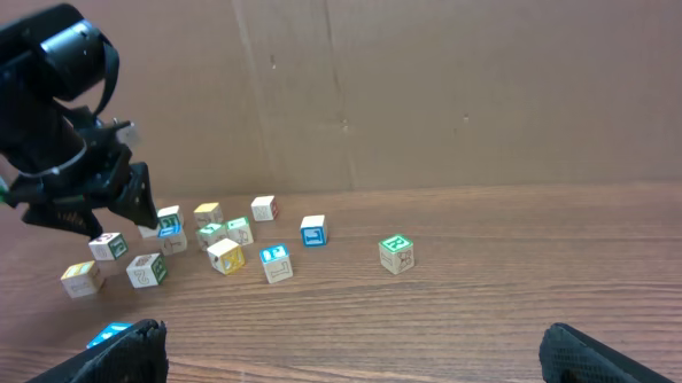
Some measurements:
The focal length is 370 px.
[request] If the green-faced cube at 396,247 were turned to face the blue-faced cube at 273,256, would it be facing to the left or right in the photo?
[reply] left
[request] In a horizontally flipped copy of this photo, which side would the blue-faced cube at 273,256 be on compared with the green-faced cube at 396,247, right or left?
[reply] right
